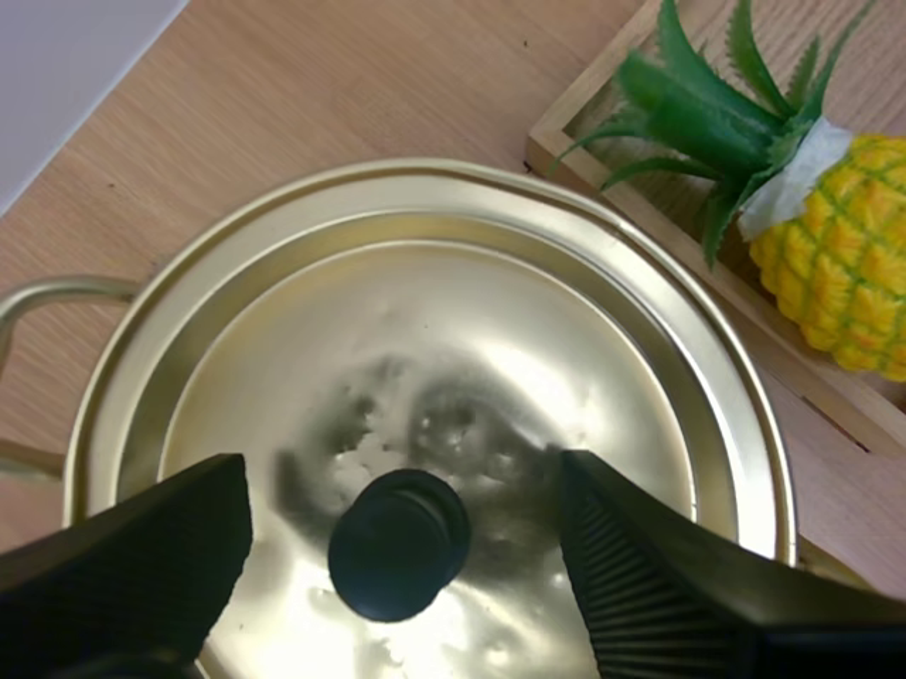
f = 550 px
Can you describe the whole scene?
A round gold-coloured metal pot or lid with a looped handle sits on a wood-look surface, with a round black object over its shiny, dented middle. A yellow toy pineapple with green leaves lies in a shallow wooden tray at the upper right. Two dark, ridged gripper fingers reach in from the bottom of the view.
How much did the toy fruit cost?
The photo can't show its price.
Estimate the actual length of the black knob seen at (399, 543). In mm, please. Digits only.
32
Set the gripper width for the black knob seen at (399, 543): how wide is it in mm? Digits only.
23
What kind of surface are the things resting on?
A light wood-grain surface.
